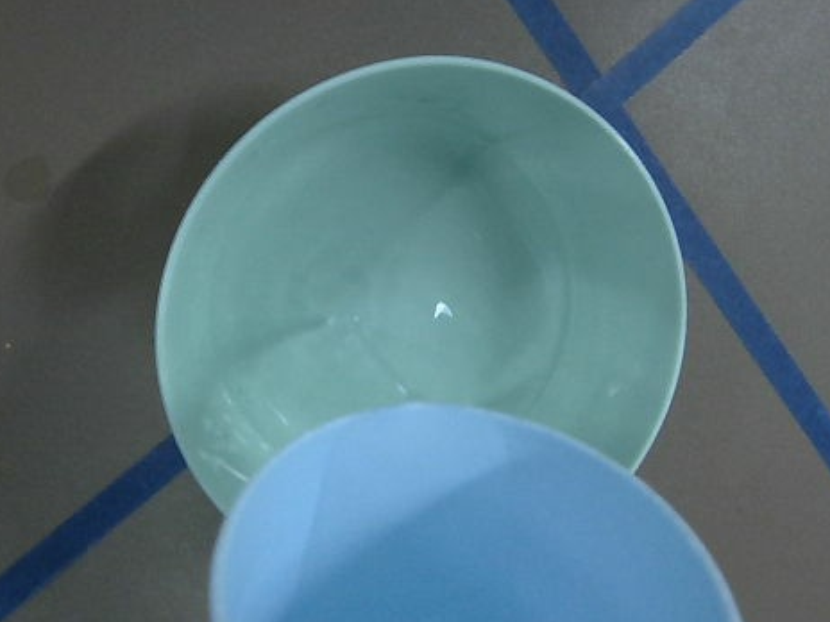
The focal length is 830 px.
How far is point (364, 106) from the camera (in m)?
0.187
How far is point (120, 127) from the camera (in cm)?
20.4
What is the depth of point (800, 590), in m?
0.264
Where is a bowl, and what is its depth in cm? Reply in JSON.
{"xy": [433, 229], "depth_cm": 21.9}
